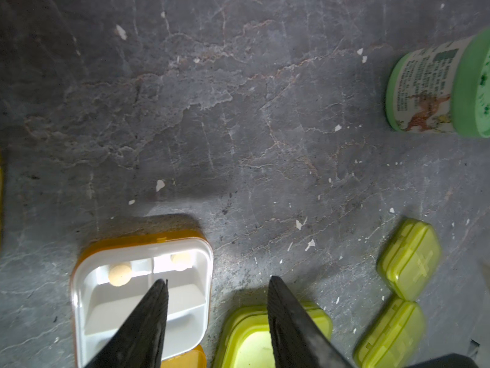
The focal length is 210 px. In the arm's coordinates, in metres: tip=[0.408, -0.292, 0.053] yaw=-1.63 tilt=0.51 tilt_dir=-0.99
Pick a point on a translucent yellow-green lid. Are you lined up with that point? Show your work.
Translucent yellow-green lid: pixel (411, 257)
Where the gripper would land: (199, 263)
Error right in the image ≈ 0.213 m
Error up in the image ≈ -0.041 m, after correcting for the viewing angle (in raw pixels, the point is above the landing spot)
Image right, in the arm's axes = (cos(yaw), sin(yaw)) = (cos(-1.63), sin(-1.63)) = (-0.059, -0.998)
Image up, in the arm's axes = (-sin(yaw), cos(yaw)) = (0.998, -0.059)
Move = error right × image right + error up × image up = 0.213 × (-0.059, -0.998) + (-0.041) × (0.998, -0.059) = (-0.053, -0.210) m
New position = tip + move = (0.408, -0.292) + (-0.053, -0.210) = (0.355, -0.502) m
Distance to move = √((-0.053)² + (-0.210)²) = 0.217 m
Lined up (within 0.02 m)? 0.217 ≥ 0.02, so no
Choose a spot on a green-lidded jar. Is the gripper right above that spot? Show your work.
Green-lidded jar: pixel (449, 86)
Where the gripper would land: (199, 263)
Error right in the image ≈ 0.164 m
Error up in the image ≈ 0.097 m
Image right, in the arm's axes = (cos(yaw), sin(yaw)) = (cos(-1.63), sin(-1.63)) = (-0.059, -0.998)
Image up, in the arm's axes = (-sin(yaw), cos(yaw)) = (0.998, -0.059)
Move = error right × image right + error up × image up = 0.164 × (-0.059, -0.998) + 0.097 × (0.998, -0.059) = (0.087, -0.169) m
New position = tip + move = (0.408, -0.292) + (0.087, -0.169) = (0.495, -0.461) m
Distance to move = √(0.087² + (-0.169)²) = 0.190 m
Lined up (within 0.02 m)? 0.190 ≥ 0.02, so no
